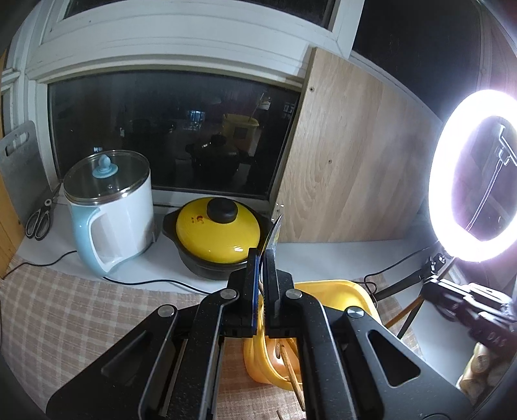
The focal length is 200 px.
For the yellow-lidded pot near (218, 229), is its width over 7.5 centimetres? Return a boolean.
True
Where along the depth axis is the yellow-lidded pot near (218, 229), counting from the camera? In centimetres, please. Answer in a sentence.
The camera is separated from the yellow-lidded pot near (218, 229) by 29.8 centimetres.
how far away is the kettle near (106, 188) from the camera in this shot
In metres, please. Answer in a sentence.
From the viewpoint of this photo, the kettle near (106, 188) is 0.232 metres away.
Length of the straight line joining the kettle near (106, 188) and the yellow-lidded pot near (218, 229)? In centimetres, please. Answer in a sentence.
The estimated distance from the yellow-lidded pot near (218, 229) to the kettle near (106, 188) is 18.8 centimetres.
